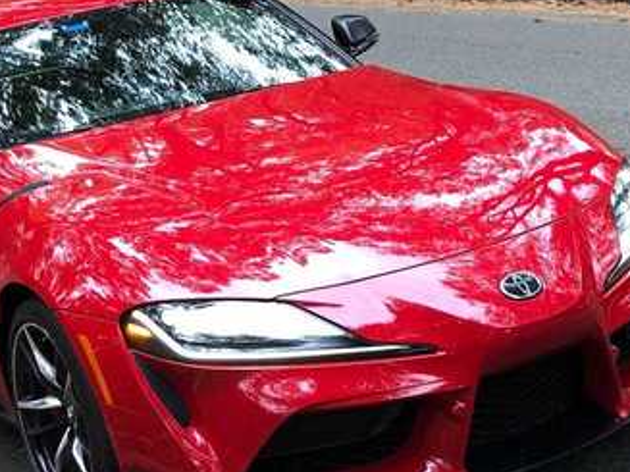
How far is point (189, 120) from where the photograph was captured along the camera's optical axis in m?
4.70

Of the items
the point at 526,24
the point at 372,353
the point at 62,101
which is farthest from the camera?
the point at 526,24

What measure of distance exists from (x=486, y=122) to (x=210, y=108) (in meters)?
1.02

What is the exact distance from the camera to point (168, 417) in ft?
11.3

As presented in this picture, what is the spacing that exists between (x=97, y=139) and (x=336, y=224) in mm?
1276

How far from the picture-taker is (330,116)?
4.58 metres

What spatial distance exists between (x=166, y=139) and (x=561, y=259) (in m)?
1.52

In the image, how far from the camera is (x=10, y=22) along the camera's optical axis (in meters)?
5.21

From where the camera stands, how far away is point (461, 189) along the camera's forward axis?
389cm

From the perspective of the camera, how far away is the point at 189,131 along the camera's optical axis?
4.58 meters

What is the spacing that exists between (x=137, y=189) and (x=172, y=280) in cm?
62

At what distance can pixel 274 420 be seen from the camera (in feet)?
10.9

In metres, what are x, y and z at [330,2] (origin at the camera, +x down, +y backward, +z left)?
(-3.07, -17.48, -0.20)

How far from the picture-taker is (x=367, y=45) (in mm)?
5917

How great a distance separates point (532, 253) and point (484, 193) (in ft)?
1.02

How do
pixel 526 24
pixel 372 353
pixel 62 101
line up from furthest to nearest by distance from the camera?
pixel 526 24
pixel 62 101
pixel 372 353

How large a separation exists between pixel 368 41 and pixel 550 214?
7.46 feet

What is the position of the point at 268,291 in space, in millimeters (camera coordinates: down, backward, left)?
(144, -3443, 120)

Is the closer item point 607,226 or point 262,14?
point 607,226

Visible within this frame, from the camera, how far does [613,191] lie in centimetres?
408

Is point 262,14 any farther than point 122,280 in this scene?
Yes

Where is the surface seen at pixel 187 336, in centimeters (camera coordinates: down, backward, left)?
(26, -342, 33)

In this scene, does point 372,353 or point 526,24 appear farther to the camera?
point 526,24
